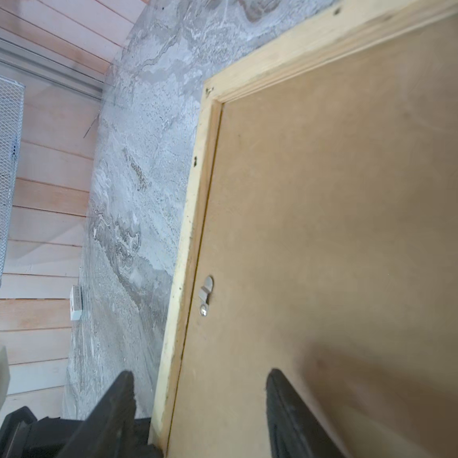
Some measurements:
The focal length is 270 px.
Q1. How far should the end effector advance along its axis to be level with the backing board at (413, 206), in centimeters? Round it.
A1. 1 cm

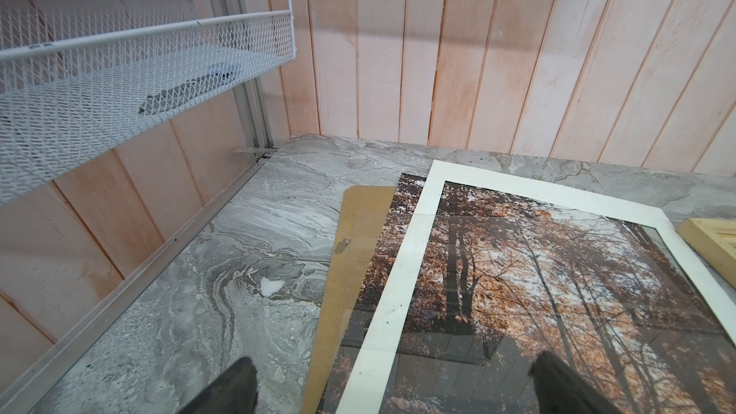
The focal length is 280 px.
Q2. How far should the end effector advance along its axis to be level with the brown backing board at (352, 263), in centimeters? Round it.
A2. 16 cm

